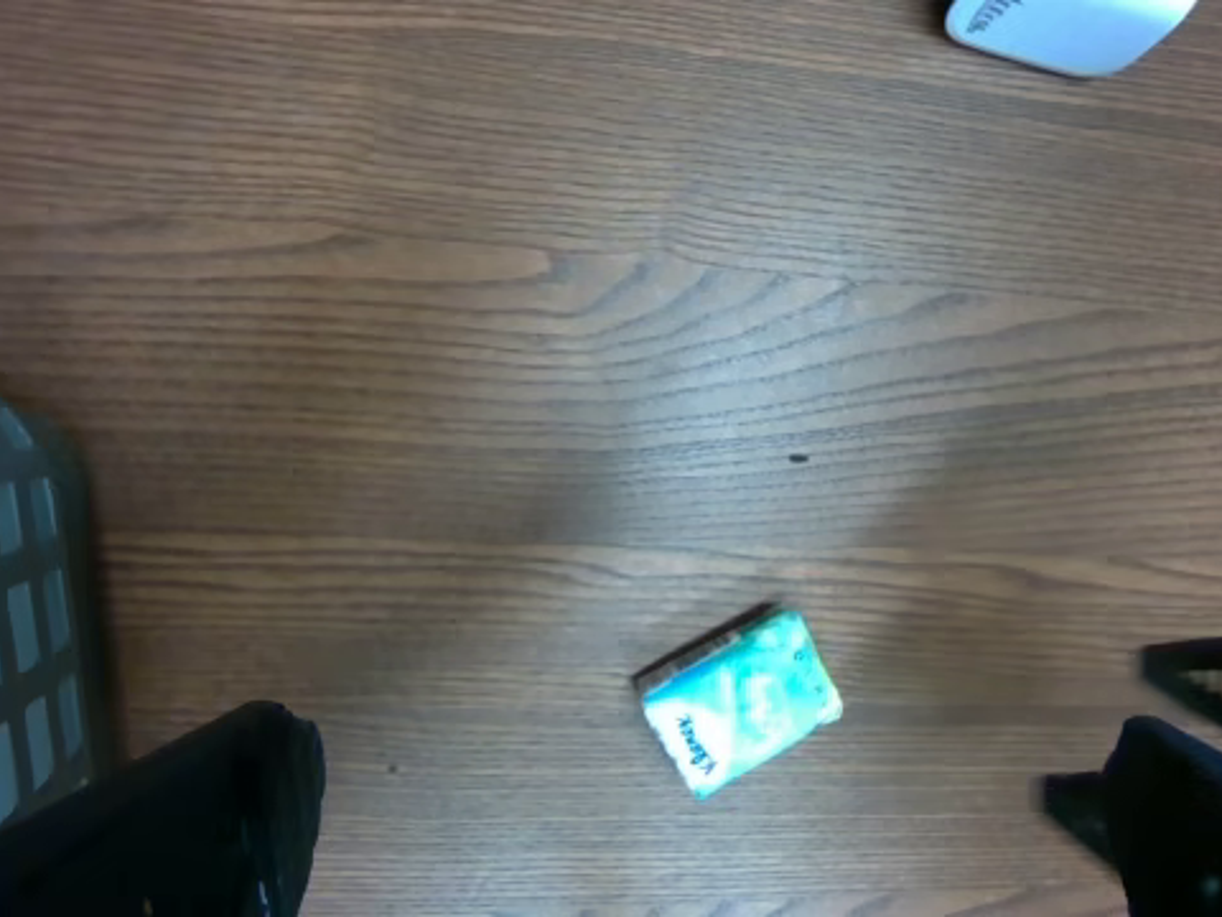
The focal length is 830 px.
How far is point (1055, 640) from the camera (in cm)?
39.8
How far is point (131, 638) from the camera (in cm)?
32.6
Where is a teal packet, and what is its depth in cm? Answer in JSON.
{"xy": [742, 696], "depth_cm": 34.1}
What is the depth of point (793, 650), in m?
0.34
